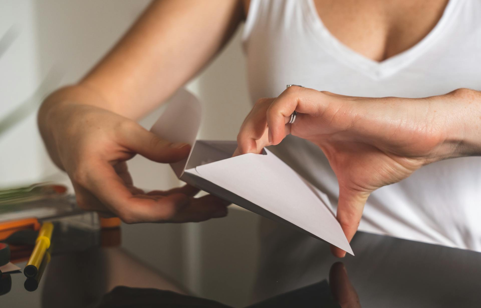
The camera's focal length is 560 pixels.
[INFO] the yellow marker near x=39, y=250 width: 1.0 centimetres.
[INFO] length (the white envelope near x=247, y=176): 18.1 centimetres.
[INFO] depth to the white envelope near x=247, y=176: 39.6 centimetres.
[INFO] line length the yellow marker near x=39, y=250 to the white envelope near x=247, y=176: 20.1 centimetres.
